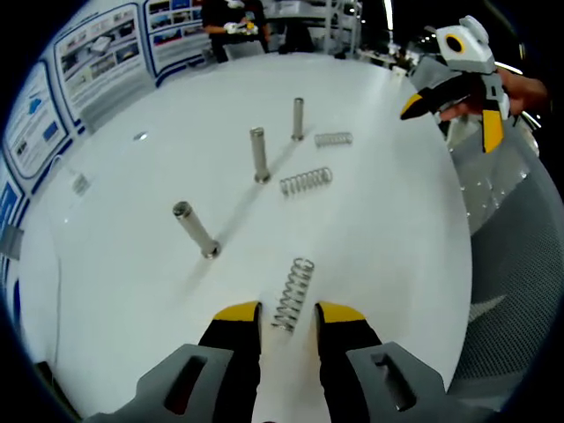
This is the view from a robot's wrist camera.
The z-distance from the camera to pixel column 163, row 126 is 11.7 in.
In camera coordinates, pixel column 133, row 157 has a depth of 9.4 in.
The straight-line distance between pixel column 163, row 126 and the small coiled steel spring at column 293, row 295 is 15.5 in.
The estimated depth of the small coiled steel spring at column 293, row 295 from the camera is 4.9 in.
Pixel column 311, row 77 lies at roughly 18.7 in from the camera.
Looking through the camera, pixel column 184, row 218 is about 3.8 in away.
